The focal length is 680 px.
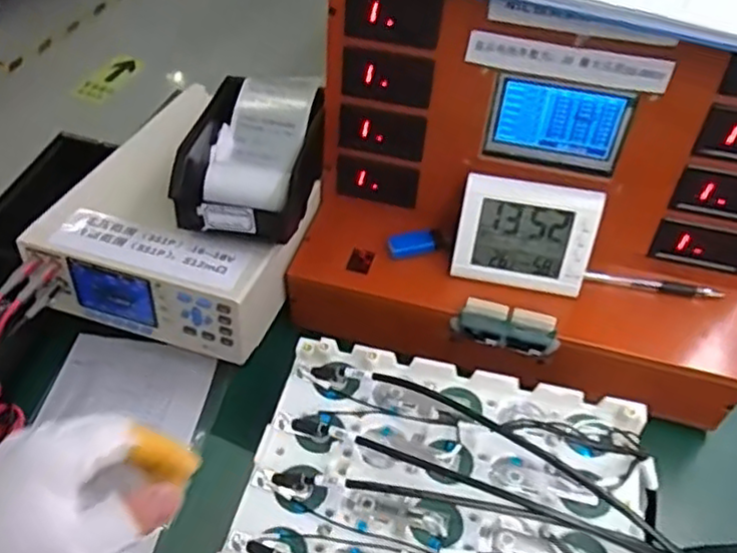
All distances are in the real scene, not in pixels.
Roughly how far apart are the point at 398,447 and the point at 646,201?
0.319 meters

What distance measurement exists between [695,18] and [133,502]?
45.8 centimetres

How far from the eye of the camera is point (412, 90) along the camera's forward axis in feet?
1.953

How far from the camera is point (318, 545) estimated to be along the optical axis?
0.388 m

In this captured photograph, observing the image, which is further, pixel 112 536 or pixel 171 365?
pixel 171 365

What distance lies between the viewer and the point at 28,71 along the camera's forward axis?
247.2 cm

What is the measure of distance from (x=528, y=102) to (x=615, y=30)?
0.271ft

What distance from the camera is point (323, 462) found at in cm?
42.1

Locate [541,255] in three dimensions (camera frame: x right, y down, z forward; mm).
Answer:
(146, -16, 590)

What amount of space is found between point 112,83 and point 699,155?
223.0cm

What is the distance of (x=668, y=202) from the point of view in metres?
0.589

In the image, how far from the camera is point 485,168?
618 mm

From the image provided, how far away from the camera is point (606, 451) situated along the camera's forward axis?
0.436 meters

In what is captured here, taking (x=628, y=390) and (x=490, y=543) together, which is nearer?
(x=490, y=543)

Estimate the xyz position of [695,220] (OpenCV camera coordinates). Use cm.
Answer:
(27.4, -4.5, 59.2)

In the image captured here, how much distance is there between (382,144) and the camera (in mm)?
631

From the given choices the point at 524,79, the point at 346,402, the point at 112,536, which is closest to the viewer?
the point at 112,536

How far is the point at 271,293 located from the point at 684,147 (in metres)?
0.361

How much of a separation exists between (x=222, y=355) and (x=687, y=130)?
0.417m

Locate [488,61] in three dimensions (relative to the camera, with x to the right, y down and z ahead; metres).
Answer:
(0.095, -0.170, 0.565)

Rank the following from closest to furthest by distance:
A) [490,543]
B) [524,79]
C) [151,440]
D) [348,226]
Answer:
1. [151,440]
2. [490,543]
3. [524,79]
4. [348,226]

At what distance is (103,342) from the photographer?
2.192 ft

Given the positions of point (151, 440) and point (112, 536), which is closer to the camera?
point (112, 536)
